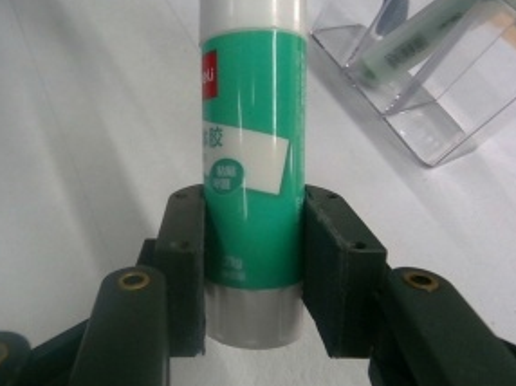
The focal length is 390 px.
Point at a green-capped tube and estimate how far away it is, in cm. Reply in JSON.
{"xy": [251, 11], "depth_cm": 8.7}
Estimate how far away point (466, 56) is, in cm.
19.1
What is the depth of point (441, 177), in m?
0.23
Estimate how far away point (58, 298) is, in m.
0.14
